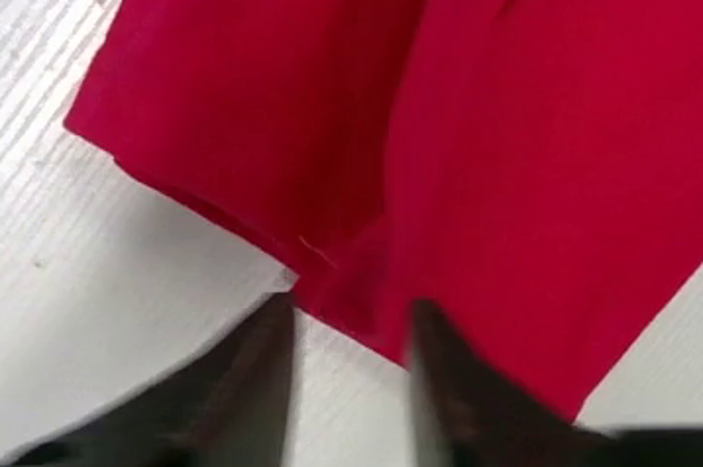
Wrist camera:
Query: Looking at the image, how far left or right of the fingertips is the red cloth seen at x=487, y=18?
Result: Right by 35 mm.
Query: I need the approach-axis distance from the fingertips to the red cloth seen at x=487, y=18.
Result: 98 mm.
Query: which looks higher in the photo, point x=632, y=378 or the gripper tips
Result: The gripper tips.
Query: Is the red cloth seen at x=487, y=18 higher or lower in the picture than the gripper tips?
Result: Higher.
